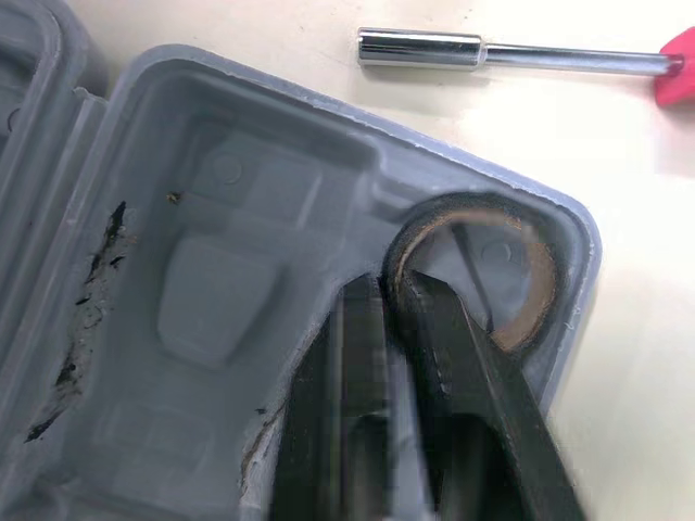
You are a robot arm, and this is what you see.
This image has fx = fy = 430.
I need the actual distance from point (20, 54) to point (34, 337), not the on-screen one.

about 6.1 centimetres

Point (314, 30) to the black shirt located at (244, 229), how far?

no black shirt visible

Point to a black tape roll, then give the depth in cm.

(477, 206), 9.3 centimetres

